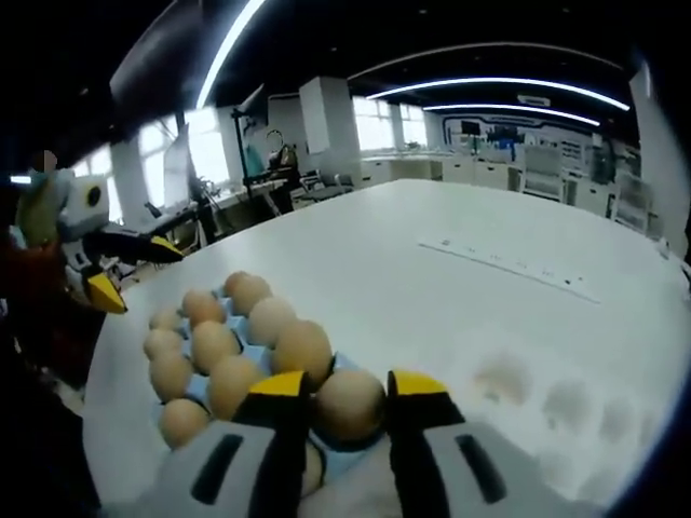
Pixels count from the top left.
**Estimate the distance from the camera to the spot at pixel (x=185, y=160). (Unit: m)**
about 0.450 m

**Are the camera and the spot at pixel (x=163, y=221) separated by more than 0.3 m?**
yes

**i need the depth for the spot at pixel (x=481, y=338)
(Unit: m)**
about 0.167 m

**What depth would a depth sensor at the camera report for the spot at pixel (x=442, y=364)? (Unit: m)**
about 0.154 m

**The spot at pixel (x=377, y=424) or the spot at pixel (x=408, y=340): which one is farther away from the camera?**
the spot at pixel (x=408, y=340)

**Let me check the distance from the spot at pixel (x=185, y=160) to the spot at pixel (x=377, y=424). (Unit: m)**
about 0.693 m

